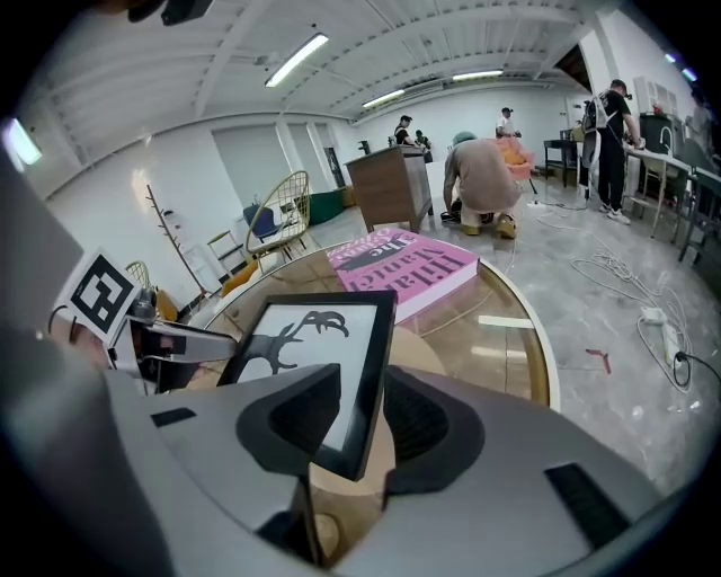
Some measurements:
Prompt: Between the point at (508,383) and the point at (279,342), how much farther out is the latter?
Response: Around 6.6 centimeters

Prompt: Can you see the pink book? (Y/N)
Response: Y

